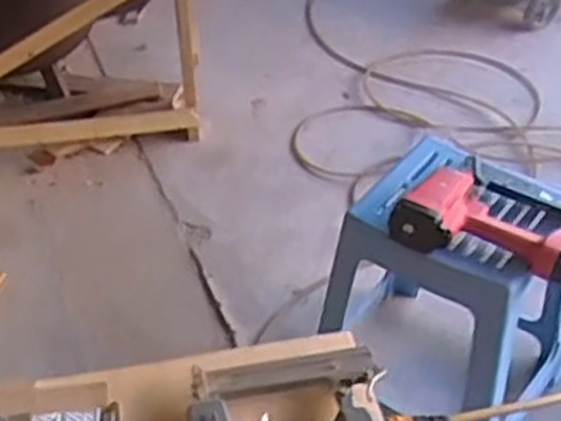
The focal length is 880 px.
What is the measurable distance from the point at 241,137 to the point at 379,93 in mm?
374

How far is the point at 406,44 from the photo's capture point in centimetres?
231.1

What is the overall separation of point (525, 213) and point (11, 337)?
1.070 metres

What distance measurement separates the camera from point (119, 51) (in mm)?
2267

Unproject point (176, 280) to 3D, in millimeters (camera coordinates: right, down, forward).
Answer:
(-208, 142, 1750)

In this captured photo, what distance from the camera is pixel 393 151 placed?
2104 millimetres

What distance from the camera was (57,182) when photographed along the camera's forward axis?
2.032 m

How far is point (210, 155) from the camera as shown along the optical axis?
2.055 m

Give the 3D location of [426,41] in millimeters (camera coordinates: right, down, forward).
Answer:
(369, -430, 2303)

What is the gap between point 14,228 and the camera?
1.839 metres

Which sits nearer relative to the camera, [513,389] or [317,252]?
[513,389]

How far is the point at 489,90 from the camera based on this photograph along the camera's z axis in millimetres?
2194

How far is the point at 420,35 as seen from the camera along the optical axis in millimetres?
2314

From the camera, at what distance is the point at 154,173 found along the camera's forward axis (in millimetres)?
2047

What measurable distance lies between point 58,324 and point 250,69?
78.9 centimetres

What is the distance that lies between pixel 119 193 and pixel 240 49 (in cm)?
49.1

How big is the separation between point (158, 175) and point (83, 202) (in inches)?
7.64

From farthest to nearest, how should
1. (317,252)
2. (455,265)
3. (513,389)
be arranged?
1. (317,252)
2. (513,389)
3. (455,265)

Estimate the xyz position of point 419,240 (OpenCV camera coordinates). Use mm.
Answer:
(202, 44, 1308)

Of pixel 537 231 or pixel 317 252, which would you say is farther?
pixel 317 252

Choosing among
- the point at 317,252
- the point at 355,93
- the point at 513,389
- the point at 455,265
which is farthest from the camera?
the point at 355,93

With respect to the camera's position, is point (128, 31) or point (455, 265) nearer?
point (455, 265)

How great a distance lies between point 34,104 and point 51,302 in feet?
1.842
